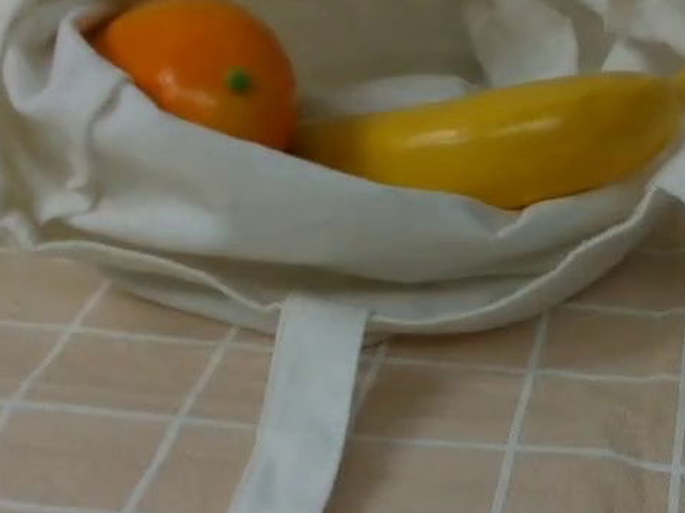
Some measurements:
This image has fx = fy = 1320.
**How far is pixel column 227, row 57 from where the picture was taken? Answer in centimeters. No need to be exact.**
40 cm or so.

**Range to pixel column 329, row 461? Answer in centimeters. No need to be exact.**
I'd estimate 37 cm.

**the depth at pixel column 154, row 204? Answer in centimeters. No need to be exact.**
About 40 cm from the camera.

